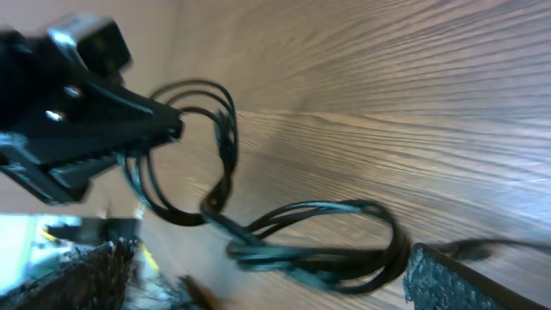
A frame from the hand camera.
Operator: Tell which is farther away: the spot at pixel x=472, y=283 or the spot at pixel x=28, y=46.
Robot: The spot at pixel x=28, y=46
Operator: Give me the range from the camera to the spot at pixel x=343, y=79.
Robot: 358 millimeters
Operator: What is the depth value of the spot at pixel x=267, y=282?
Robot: 408 millimeters
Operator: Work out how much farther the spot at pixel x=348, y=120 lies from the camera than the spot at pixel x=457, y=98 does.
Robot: 88 millimeters
